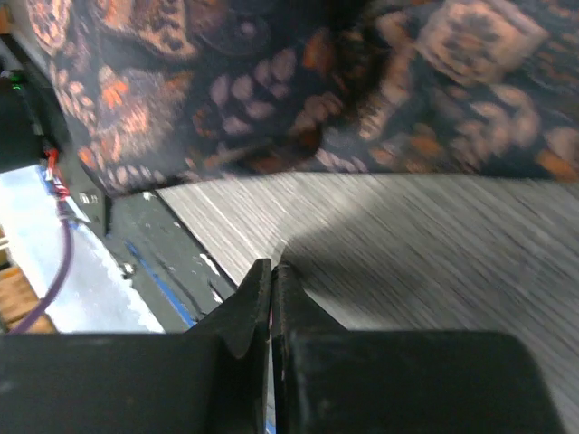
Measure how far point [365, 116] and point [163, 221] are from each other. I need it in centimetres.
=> ~15 cm
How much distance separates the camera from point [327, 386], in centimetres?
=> About 3 cm from the camera.
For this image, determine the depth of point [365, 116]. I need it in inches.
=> The depth is 4 in.
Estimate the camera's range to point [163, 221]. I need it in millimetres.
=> Point [163, 221] sits about 212 mm away.
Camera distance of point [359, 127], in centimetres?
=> Close to 10 cm.
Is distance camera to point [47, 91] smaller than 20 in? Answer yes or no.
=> Yes
